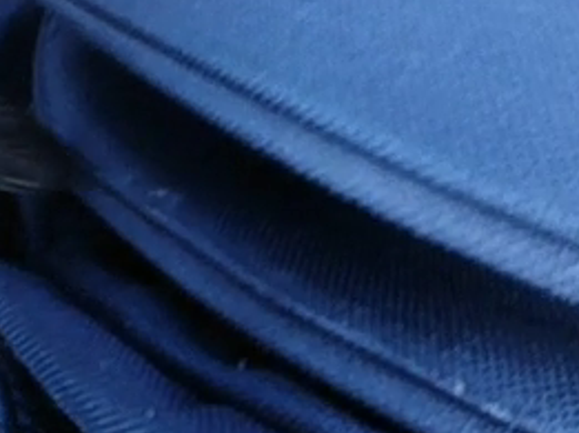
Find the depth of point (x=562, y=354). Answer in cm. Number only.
7.1
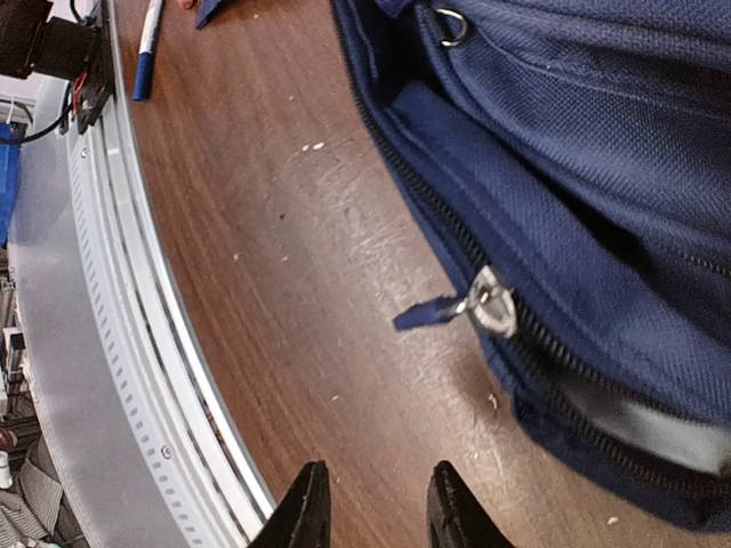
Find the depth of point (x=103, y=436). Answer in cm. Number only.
28.9
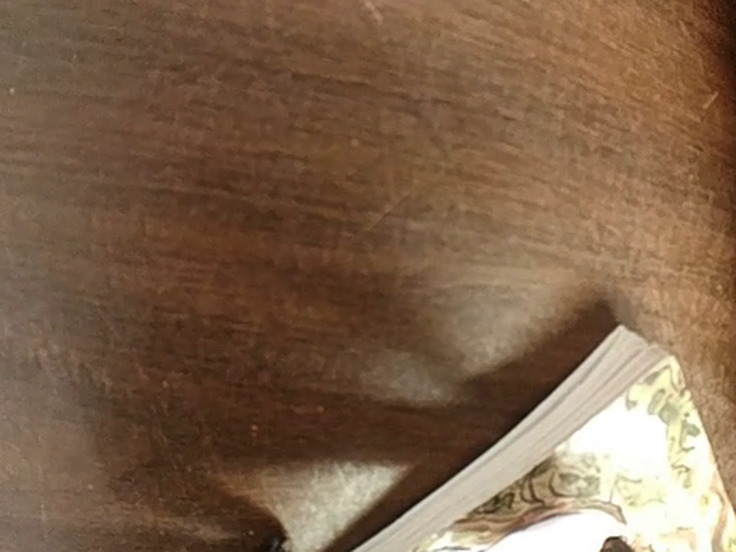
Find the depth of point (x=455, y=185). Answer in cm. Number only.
8.5
